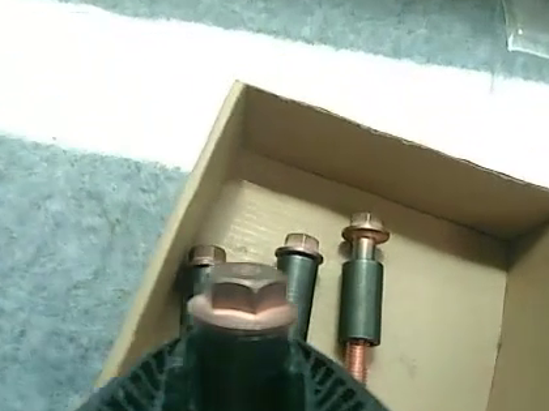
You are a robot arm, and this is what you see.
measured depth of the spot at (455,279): 26.5 centimeters.
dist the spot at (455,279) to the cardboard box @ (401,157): 6.4 centimeters.
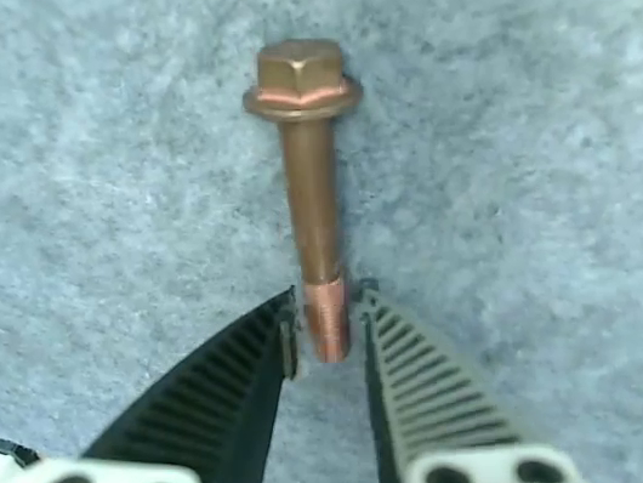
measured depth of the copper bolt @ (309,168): 10.0 centimeters.
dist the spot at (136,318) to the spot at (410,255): 8.0 centimeters.
